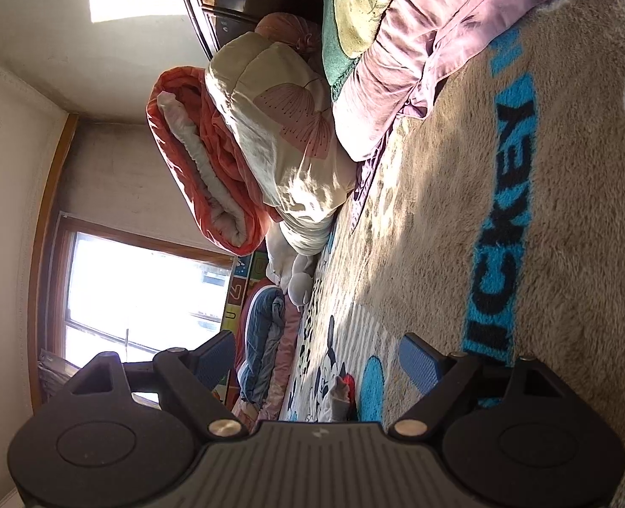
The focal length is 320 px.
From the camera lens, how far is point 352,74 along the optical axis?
323mm

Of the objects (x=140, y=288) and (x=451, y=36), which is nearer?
(x=451, y=36)

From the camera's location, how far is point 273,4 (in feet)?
1.766

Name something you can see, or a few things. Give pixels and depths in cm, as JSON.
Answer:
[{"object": "blanket", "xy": [577, 229], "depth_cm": 7.2}, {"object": "pink quilt", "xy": [398, 60], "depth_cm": 24.2}]

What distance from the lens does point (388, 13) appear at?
204mm

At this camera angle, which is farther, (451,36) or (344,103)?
(344,103)

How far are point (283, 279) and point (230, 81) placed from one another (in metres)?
0.924

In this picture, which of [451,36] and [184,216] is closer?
[451,36]

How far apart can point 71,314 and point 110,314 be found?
39.3 centimetres

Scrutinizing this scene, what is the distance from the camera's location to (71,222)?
5.657ft

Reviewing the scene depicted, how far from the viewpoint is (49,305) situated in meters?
1.721

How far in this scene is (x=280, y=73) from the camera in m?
0.497

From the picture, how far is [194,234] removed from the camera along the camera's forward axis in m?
1.783

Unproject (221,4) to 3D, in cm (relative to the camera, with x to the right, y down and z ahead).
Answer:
(-22.9, -62.6, 58.3)

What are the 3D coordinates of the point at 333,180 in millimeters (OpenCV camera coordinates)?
(32, -116, 489)

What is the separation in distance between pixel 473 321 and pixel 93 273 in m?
2.263

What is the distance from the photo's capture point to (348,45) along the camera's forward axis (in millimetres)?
287

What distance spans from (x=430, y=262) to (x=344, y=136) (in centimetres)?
28.6
